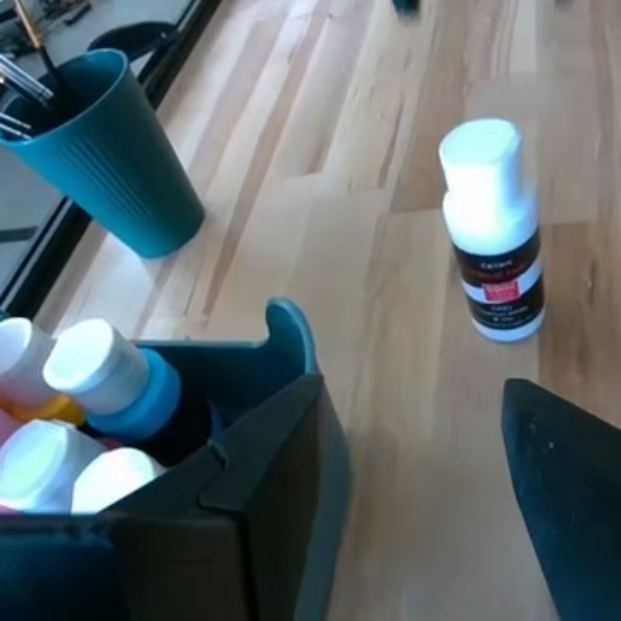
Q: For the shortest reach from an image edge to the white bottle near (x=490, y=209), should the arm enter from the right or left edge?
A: right
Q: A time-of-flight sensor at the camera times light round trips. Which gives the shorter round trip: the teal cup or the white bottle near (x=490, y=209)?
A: the white bottle
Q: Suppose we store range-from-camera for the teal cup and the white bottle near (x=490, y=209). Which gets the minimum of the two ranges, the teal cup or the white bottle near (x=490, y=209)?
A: the white bottle
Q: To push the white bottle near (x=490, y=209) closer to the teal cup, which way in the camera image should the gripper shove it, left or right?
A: left
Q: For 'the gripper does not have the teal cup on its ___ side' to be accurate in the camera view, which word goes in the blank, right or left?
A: right
